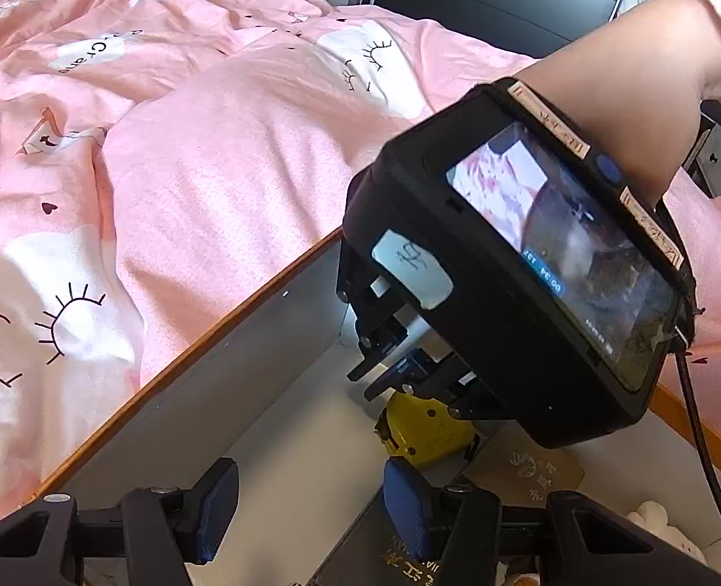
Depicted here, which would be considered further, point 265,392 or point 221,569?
point 265,392

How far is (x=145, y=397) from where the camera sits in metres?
0.142

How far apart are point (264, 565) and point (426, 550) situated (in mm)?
150

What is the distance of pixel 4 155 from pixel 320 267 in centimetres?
34.1

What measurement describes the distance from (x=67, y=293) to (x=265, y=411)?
0.145 metres

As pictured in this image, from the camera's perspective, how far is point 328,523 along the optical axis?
233 millimetres

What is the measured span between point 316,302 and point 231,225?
0.332 ft

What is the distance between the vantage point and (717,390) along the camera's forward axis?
295 mm

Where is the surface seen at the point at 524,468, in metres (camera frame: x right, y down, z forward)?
(0.087, 0.089, 0.237)

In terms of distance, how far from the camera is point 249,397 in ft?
0.752

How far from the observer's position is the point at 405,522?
0.356 ft

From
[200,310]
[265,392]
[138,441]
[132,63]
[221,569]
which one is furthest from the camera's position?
[132,63]

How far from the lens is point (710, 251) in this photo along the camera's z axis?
0.420 m

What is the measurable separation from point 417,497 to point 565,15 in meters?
1.776

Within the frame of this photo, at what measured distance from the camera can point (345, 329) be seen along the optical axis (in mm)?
306

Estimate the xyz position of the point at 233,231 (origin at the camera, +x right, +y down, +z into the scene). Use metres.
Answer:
(-0.080, -0.040, 0.305)

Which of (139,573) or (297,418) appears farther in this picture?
(297,418)

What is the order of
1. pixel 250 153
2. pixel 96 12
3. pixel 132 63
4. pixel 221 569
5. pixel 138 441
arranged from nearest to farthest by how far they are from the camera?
1. pixel 138 441
2. pixel 221 569
3. pixel 250 153
4. pixel 132 63
5. pixel 96 12

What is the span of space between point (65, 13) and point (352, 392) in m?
0.834

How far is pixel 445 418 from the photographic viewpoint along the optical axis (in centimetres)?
25.2

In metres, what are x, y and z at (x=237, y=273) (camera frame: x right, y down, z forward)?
(-0.075, -0.013, 0.299)

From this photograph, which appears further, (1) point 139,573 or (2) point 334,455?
(2) point 334,455

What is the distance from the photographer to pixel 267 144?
329 millimetres
